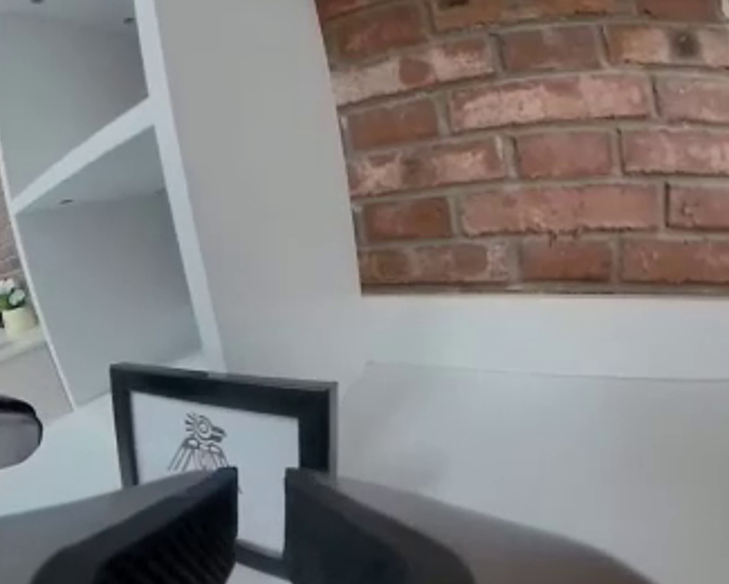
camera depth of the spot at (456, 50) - 36 cm
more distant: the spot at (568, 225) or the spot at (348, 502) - The spot at (568, 225)
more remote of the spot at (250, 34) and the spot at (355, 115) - The spot at (355, 115)
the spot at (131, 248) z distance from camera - 36 cm
